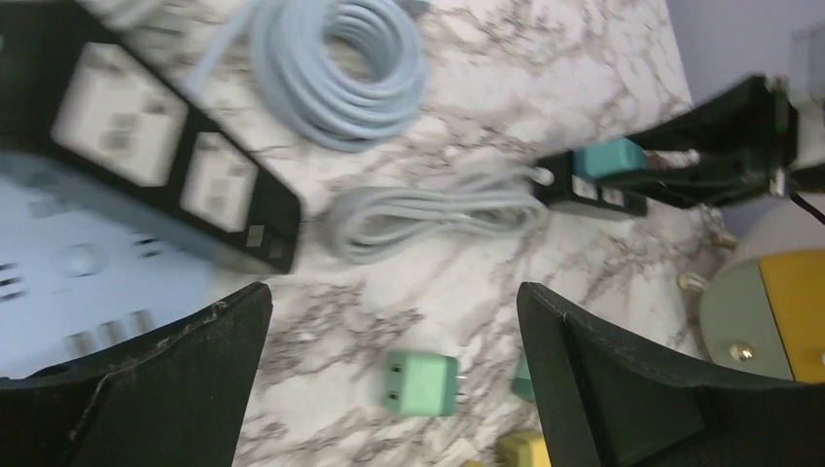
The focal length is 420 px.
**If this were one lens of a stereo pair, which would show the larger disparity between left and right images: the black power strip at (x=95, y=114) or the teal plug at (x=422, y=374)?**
the black power strip

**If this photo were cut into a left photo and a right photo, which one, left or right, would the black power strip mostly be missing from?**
right

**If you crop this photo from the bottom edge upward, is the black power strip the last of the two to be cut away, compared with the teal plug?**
yes

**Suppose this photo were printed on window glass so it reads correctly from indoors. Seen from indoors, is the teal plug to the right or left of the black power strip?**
right

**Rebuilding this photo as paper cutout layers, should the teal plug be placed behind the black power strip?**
yes

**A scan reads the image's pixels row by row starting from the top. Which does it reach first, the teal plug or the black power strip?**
the black power strip

